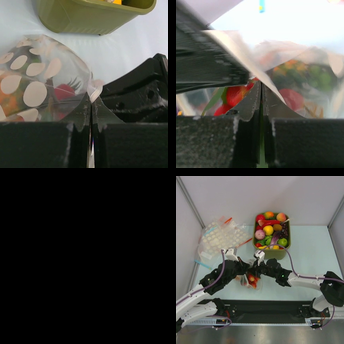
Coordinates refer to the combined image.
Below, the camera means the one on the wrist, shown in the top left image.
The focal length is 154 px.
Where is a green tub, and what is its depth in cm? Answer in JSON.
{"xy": [84, 16], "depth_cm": 32.5}
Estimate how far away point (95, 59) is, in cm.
45.2
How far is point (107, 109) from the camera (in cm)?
9.9
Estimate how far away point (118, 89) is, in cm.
15.6
